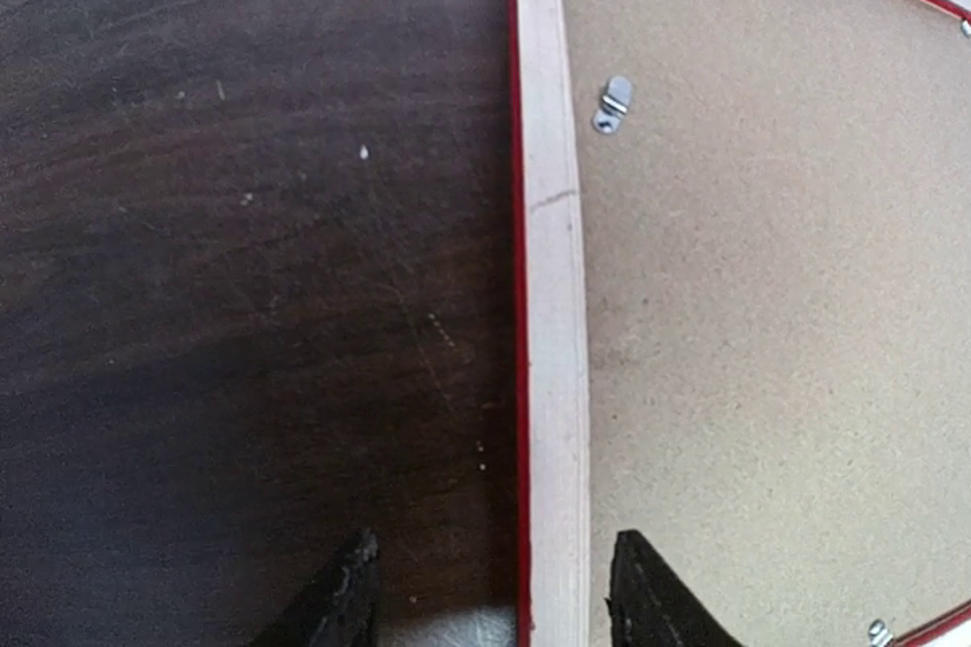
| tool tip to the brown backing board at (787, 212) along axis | 0.10 m |
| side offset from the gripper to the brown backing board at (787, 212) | 0.10 m to the right |
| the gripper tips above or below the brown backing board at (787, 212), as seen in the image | below |
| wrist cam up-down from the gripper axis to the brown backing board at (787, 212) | 0.04 m up |
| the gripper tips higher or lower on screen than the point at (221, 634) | higher |
